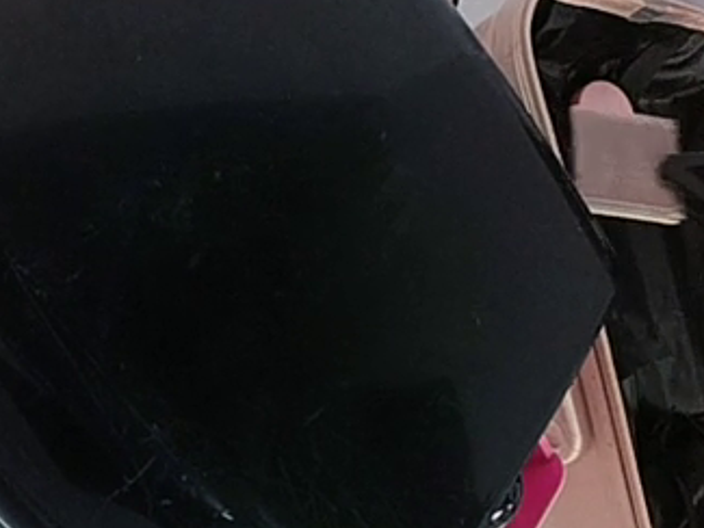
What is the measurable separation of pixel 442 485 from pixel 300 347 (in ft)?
0.16

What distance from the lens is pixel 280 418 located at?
5.76 inches

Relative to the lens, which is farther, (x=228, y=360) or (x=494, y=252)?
(x=494, y=252)

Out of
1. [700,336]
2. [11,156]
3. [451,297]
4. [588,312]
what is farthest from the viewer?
[700,336]

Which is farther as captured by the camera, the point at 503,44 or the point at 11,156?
the point at 503,44

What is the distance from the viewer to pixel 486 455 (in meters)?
0.18

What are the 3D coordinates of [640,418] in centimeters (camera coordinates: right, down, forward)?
(21.5, 11.1, 51.4)

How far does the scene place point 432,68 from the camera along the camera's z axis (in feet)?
0.64

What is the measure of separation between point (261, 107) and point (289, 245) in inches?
1.23

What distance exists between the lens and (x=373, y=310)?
0.17 m

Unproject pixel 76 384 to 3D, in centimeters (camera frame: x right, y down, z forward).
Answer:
(-4.9, 2.1, 12.5)

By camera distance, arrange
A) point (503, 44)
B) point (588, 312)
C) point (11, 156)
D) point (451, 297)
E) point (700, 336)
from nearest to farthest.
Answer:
point (11, 156) < point (451, 297) < point (588, 312) < point (503, 44) < point (700, 336)

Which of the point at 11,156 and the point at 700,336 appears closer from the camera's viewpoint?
the point at 11,156

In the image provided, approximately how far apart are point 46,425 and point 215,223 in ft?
0.17

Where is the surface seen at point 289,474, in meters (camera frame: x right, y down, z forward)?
(-0.012, 0.042, 0.145)

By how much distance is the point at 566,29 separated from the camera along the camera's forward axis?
45.9cm

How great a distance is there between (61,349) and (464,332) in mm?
97

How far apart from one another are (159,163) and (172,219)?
0.46 inches

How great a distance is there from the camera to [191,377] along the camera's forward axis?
13.7 cm

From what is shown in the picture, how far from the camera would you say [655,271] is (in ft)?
1.86

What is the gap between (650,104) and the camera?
62.4 cm

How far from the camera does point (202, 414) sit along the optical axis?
0.14 meters

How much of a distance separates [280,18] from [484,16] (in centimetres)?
40.6
